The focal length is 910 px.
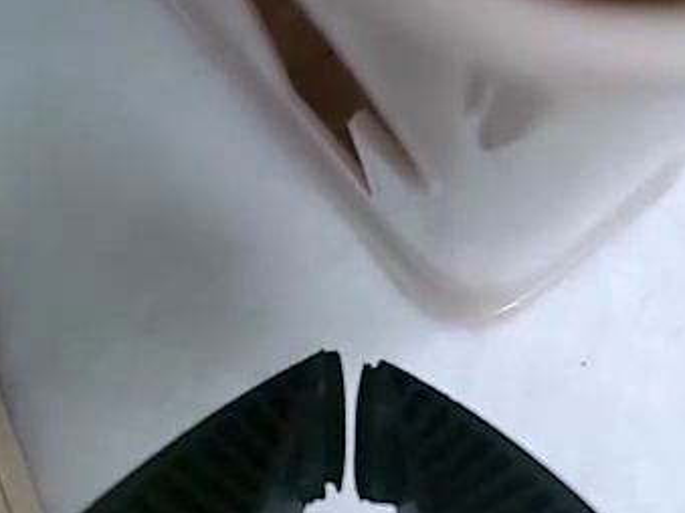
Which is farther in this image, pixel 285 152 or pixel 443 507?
pixel 285 152

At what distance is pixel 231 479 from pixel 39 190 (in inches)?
4.59

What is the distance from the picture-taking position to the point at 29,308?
0.654ft

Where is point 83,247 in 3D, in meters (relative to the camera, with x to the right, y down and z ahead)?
(-0.055, -0.002, 0.200)

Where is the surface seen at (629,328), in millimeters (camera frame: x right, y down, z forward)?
(59, 15, 185)

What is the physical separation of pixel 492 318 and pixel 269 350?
0.047 metres

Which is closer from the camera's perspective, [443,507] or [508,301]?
[443,507]

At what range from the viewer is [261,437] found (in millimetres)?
117

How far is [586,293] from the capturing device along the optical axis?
187 mm

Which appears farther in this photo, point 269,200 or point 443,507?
point 269,200

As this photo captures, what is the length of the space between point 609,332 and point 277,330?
6.9cm

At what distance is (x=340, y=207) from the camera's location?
19.5cm

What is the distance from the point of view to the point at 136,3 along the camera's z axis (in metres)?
0.208

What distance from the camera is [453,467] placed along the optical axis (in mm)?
111

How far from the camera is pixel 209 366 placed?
7.60 inches

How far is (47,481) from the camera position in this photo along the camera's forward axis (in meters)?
0.193

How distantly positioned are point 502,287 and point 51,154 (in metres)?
0.102

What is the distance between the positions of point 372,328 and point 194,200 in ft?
0.156

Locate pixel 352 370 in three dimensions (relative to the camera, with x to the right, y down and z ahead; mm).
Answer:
(2, 24, 190)

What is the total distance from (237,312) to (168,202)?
0.028 metres

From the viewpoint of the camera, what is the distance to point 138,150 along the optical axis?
203mm
